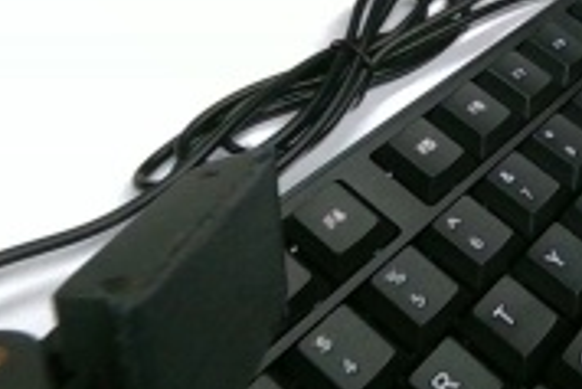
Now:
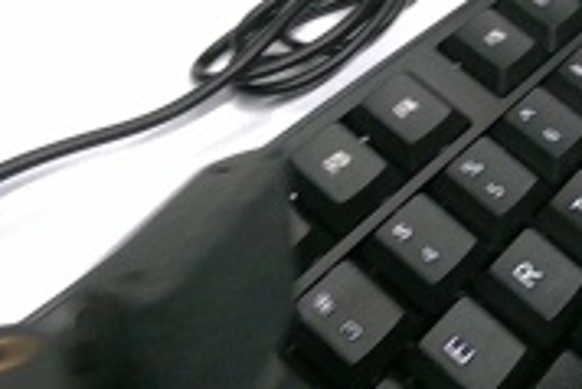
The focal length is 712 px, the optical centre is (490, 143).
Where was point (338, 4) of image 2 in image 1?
[283, 109]
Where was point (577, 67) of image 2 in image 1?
[504, 174]
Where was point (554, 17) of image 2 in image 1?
[484, 125]
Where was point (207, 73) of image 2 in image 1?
[149, 181]
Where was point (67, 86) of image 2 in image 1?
[10, 195]
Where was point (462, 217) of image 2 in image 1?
[385, 326]
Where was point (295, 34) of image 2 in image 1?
[240, 139]
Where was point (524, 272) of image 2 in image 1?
[442, 383]
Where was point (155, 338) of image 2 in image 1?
on the gripper
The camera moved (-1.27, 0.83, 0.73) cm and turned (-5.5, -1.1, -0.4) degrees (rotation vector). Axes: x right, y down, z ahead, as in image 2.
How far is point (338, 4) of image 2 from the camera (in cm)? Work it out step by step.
In image 1: (283, 109)
Lens distortion: small
With the camera's turn undone = (283, 109) rotated by (5.5, 1.1, 0.4) degrees = (296, 39)
Shift in x = 296 − 338 = -42 px
Pixels from centre = 296 − 490 = -194 px
Depth = (focal length × move right − pixels from centre × move ahead) ÷ shift = (712 × (-1.27) − (-194) × 0.73) ÷ (-42) = (-904.24 − (-141.62)) ÷ (-42) = -762.62 ÷ (-42) = 18.2 cm
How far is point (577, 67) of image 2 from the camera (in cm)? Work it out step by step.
In image 1: (504, 174)
Lens distortion: small
With the camera's turn undone = (504, 174) rotated by (5.5, 1.1, 0.4) degrees = (518, 106)
Shift in x = 518 − 577 = -59 px
Pixels from centre = 518 − 490 = 28 px
Depth = (focal length × move right − pixels from centre × move ahead) ÷ shift = (712 × (-1.27) − 28 × 0.73) ÷ (-59) = (-904.24 − 20.44) ÷ (-59) = -924.68 ÷ (-59) = 15.7 cm
